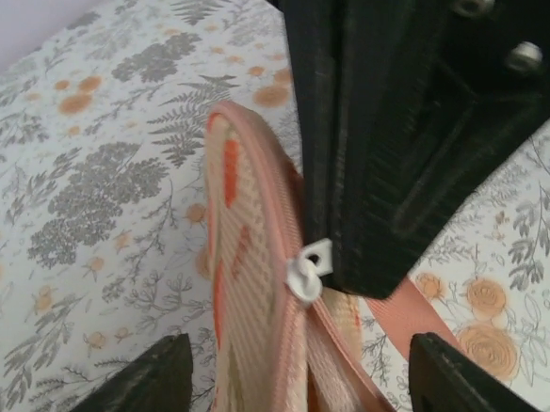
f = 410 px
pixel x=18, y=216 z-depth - 390 mm.
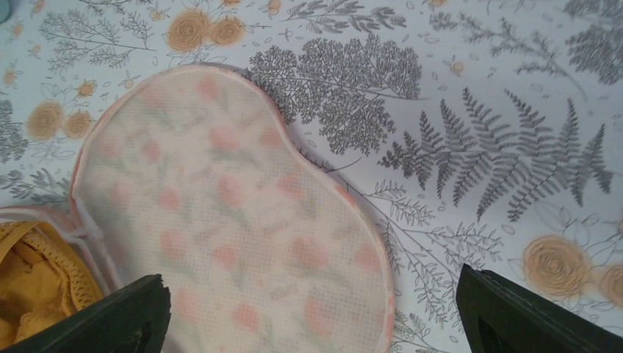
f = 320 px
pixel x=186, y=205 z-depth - 268 mm.
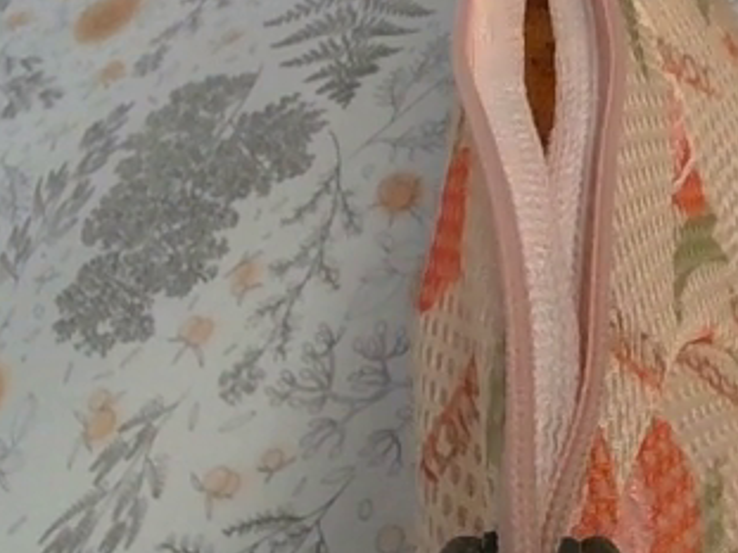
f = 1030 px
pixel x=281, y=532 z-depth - 333 mm.
